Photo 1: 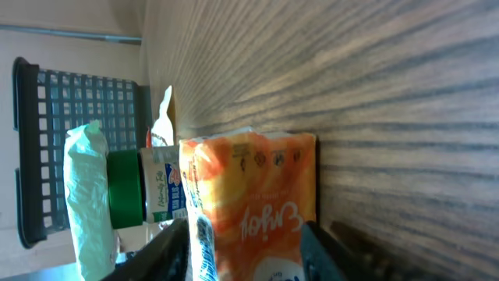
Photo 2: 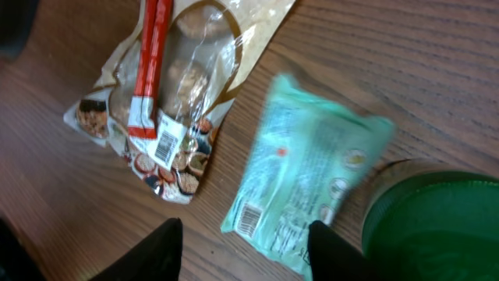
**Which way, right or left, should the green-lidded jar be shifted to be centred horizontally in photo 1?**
right

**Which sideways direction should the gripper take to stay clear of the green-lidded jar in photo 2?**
left

